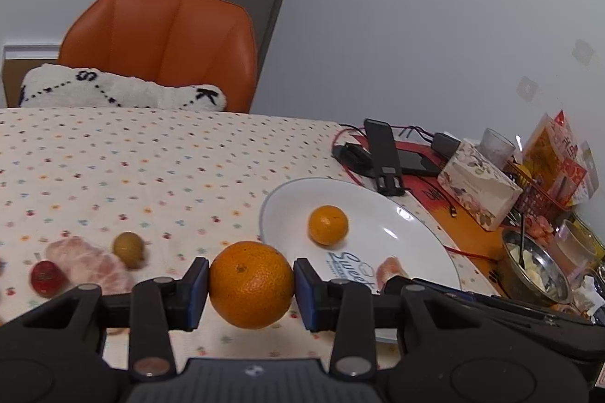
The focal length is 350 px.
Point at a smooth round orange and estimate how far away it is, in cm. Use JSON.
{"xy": [251, 279], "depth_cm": 13.4}
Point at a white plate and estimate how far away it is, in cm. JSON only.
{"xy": [384, 231], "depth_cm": 35.7}
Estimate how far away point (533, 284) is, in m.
0.296
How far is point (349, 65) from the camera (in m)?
1.264
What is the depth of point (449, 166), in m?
0.536
